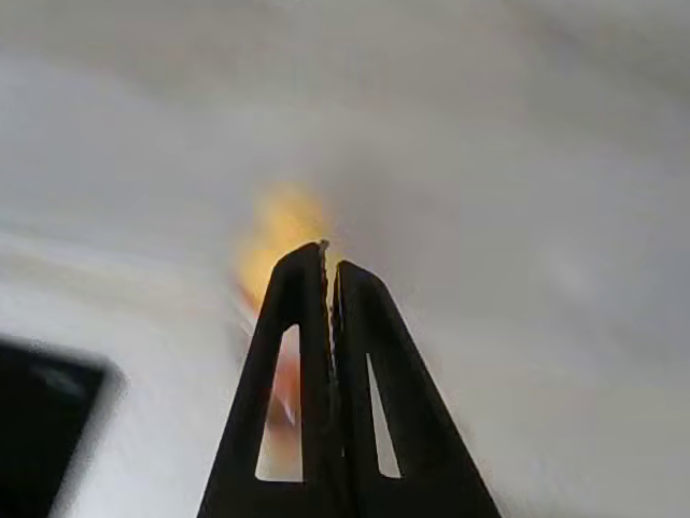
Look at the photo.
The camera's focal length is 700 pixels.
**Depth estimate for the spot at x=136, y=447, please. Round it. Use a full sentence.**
The range from the camera to the spot at x=136, y=447 is 48 centimetres.

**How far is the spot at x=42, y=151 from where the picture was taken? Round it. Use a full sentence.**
Measured from the camera, the spot at x=42, y=151 is 46 centimetres away.

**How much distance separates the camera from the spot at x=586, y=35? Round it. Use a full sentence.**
From where the picture was taken, the spot at x=586, y=35 is about 35 centimetres away.

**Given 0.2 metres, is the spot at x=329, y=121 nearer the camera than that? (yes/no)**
no

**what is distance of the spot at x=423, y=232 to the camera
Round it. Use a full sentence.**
The camera sees the spot at x=423, y=232 at a depth of 47 centimetres.

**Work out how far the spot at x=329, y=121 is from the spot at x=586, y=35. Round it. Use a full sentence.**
The actual distance between the spot at x=329, y=121 and the spot at x=586, y=35 is close to 14 centimetres.

